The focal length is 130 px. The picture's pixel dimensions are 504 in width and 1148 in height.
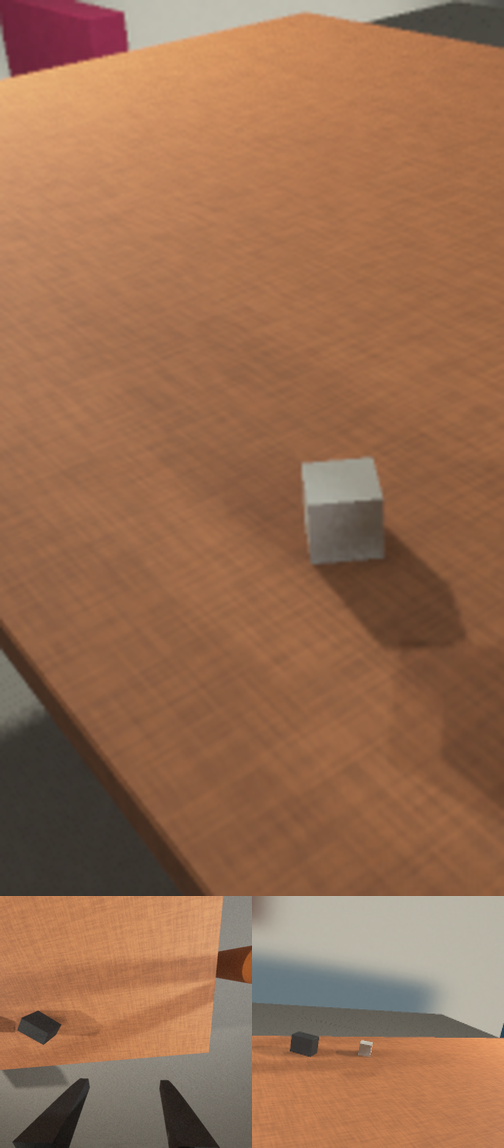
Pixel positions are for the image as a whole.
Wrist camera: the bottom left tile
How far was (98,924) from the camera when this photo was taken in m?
0.26

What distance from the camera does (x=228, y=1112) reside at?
1.71 metres

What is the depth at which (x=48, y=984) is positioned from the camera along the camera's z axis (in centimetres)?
33.3

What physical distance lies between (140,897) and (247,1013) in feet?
4.76

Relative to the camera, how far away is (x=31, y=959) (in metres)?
0.31

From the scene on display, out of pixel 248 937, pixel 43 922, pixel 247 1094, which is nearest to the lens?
pixel 43 922

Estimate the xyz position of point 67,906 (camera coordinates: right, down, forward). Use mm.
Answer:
(-114, -230, 260)

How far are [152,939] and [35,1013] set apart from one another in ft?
1.13

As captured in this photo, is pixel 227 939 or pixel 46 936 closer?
pixel 46 936

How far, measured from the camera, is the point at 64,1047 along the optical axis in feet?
1.35

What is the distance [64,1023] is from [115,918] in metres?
0.29

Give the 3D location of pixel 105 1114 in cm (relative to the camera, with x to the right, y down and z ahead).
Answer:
(-31.5, 148.0, 205.8)

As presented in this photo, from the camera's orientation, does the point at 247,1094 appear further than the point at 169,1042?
Yes

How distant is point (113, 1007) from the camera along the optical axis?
0.34 metres

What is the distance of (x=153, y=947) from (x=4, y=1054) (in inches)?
22.53

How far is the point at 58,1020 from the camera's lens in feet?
1.23

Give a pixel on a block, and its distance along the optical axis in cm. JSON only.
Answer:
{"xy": [39, 1027], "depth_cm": 32.8}

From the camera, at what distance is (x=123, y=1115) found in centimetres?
201.9
